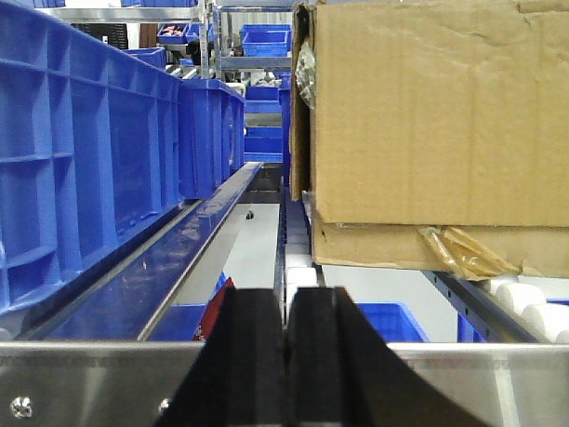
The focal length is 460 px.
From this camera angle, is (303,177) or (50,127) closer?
(50,127)

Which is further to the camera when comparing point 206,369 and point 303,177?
point 303,177

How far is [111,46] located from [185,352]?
254 millimetres

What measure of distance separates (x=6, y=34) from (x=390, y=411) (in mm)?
248

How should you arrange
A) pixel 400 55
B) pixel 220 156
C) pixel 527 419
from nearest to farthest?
pixel 527 419, pixel 400 55, pixel 220 156

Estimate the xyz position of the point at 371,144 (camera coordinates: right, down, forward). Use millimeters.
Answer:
(62, -49, 323)

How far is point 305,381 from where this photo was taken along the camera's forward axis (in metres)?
0.079

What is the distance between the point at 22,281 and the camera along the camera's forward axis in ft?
0.835

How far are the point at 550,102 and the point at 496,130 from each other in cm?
3.8

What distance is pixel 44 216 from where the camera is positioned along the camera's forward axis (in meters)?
0.267

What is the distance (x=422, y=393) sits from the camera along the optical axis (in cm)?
7.3

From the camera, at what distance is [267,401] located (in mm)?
73

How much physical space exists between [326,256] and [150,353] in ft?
0.584

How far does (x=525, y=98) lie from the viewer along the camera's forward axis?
30.7 cm

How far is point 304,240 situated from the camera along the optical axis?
1.328ft

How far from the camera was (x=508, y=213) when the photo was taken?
0.322 metres

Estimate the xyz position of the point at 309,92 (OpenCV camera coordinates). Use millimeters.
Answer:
(18, -88, 326)
